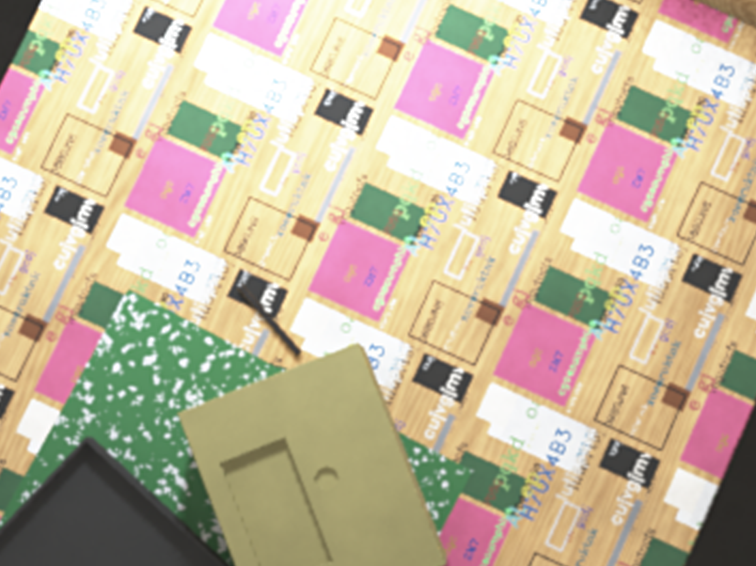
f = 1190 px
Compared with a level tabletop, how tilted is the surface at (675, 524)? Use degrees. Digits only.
0
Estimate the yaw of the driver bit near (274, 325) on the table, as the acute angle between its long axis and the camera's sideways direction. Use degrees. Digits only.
49
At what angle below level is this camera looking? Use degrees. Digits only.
82
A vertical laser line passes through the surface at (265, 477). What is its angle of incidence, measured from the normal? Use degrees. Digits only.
0
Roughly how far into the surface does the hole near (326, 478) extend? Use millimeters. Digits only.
3
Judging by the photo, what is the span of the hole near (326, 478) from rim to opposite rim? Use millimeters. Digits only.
18
